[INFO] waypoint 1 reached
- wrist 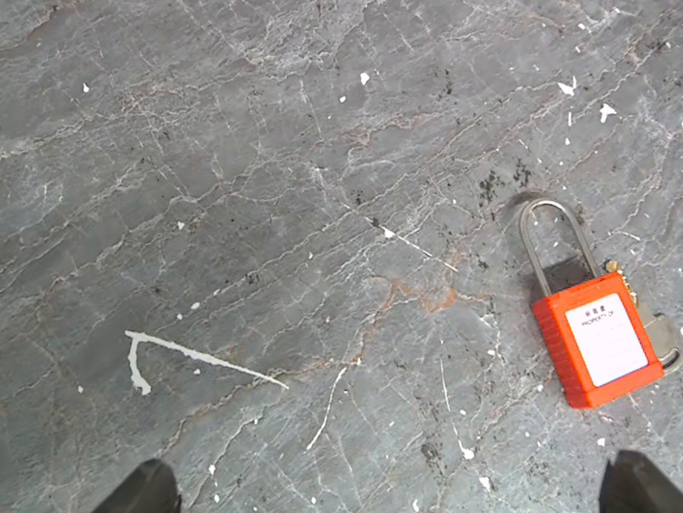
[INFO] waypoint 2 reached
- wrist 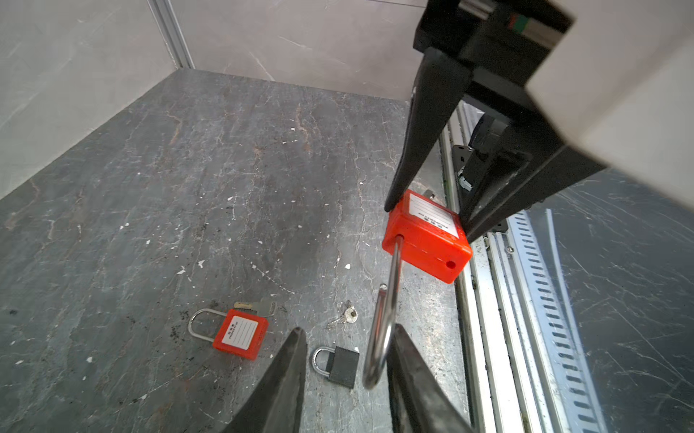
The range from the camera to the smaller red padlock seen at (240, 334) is 27 cm.
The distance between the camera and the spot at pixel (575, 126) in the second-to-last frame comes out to 29 cm.
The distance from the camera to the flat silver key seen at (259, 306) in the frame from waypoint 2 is 30 cm.
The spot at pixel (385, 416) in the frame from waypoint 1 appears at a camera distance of 25 cm.
